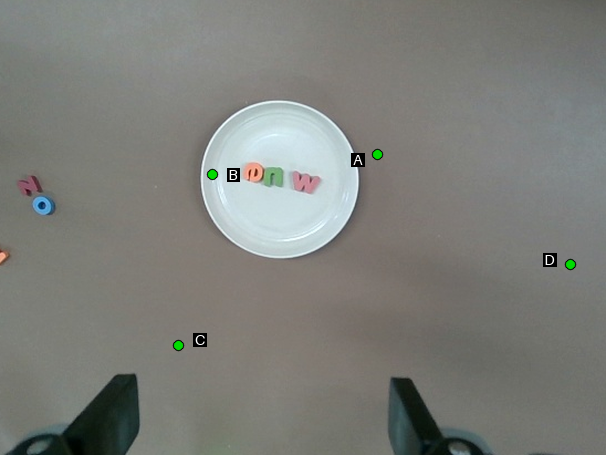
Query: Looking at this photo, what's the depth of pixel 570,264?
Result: Around 58 centimetres
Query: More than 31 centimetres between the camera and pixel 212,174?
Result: Yep
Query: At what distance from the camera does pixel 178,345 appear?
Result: Around 62 centimetres
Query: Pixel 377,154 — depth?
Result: Around 55 centimetres
